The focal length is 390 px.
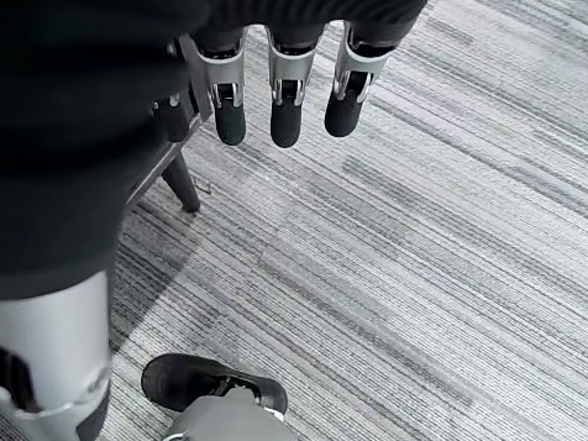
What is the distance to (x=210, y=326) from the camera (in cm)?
54.4

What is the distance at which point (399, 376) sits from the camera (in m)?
0.532

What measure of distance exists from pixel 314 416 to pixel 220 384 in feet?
0.453

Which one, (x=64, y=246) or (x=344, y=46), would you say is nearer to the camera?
(x=64, y=246)

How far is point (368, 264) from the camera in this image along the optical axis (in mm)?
581

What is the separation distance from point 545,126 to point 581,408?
1.361 ft

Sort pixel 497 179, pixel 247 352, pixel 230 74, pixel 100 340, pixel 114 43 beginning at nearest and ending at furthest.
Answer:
1. pixel 114 43
2. pixel 100 340
3. pixel 230 74
4. pixel 247 352
5. pixel 497 179

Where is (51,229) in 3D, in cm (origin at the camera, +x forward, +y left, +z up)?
(6.1, 4.0, -0.1)

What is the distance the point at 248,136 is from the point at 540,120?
1.540 feet

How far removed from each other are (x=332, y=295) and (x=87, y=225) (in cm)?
51.8

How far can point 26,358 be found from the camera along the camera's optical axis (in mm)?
70

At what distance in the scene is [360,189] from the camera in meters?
0.623

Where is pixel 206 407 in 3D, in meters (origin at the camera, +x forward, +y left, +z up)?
(0.325, 0.075, -0.161)

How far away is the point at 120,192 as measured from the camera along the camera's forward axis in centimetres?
6.9

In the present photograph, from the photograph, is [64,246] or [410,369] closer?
[64,246]

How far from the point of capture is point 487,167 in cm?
64.2

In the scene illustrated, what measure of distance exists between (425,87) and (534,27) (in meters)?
0.235

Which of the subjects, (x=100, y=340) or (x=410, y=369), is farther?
(x=410, y=369)

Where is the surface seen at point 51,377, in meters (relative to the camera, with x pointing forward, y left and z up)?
(0.075, 0.050, -0.032)

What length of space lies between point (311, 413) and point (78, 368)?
0.493 meters

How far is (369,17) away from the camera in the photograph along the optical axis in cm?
7.7

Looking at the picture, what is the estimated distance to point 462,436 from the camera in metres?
0.512

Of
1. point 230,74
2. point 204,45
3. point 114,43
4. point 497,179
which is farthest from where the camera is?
point 497,179
